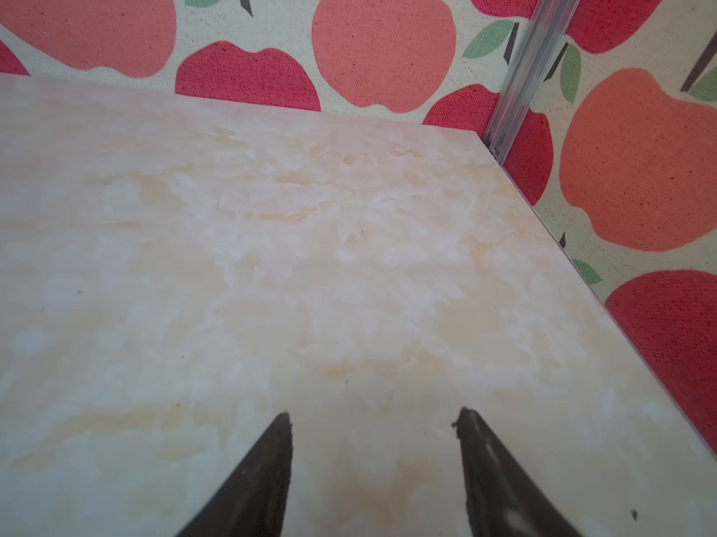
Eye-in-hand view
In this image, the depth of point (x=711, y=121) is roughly 21.1 centimeters.
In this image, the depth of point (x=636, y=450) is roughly 16.3 centimeters.
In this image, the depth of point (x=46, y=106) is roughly 30.2 centimeters.
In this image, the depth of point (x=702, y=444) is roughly 17.0 centimeters.
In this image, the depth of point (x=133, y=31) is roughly 35.1 centimeters.
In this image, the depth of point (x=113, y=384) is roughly 15.5 centimeters.
